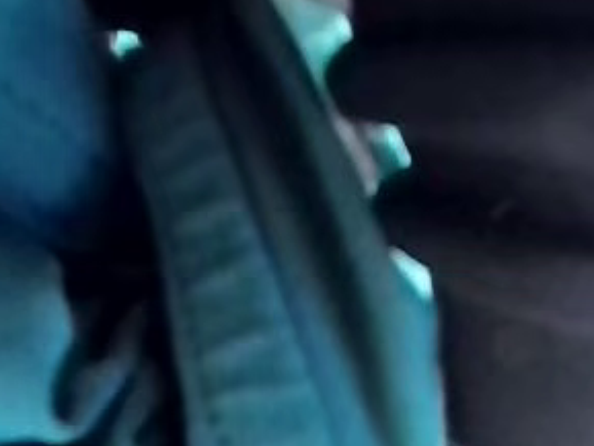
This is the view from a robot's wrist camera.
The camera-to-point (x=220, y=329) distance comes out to 64 mm.
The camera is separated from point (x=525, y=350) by 63 mm.
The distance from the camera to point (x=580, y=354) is 60 mm.
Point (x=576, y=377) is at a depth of 61 mm.
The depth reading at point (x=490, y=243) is 61 mm.
